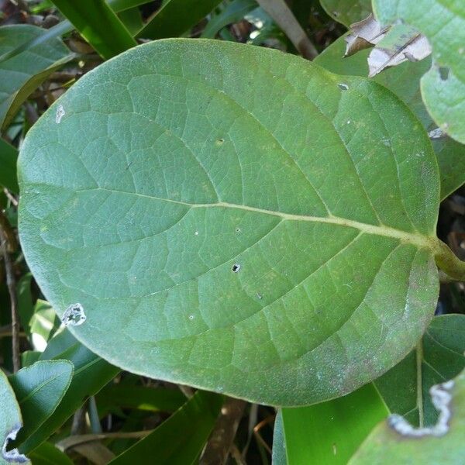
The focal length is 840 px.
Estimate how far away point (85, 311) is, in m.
0.221
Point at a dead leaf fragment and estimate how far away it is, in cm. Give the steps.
Location: (386, 43)
Opposite edges: (345, 39), (431, 49)
Size in pixels = sqrt((431 - 345)^2 + (49 - 39)^2) = 87 px
True size ≈ 2.5 cm
Depth = focal length * true size / size in pixels = 840 * 2.5 / 87 = 24.1 cm
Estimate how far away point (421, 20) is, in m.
0.212
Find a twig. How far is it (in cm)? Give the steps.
Location: (98, 438)
Opposite edges: (55, 444), (153, 430)
Size in pixels = sqrt((153 - 55)^2 + (444 - 430)^2) = 99 px
True size ≈ 3.9 cm
Depth = focal length * true size / size in pixels = 840 * 3.9 / 99 = 33.1 cm
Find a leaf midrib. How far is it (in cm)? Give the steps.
Location: (310, 218)
Opposite edges: (74, 191), (434, 240)
Size in pixels = sqrt((434 - 74)^2 + (240 - 191)^2) = 363 px
True size ≈ 10.4 cm
Depth = focal length * true size / size in pixels = 840 * 10.4 / 363 = 24.1 cm
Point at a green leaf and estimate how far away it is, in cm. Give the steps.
Location: (235, 222)
Opposite edges: (22, 160), (459, 274)
Size in pixels = sqrt((459 - 22)^2 + (274 - 160)^2) = 452 px
True size ≈ 12.5 cm
Depth = focal length * true size / size in pixels = 840 * 12.5 / 452 = 23.2 cm
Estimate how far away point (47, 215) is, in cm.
22.9
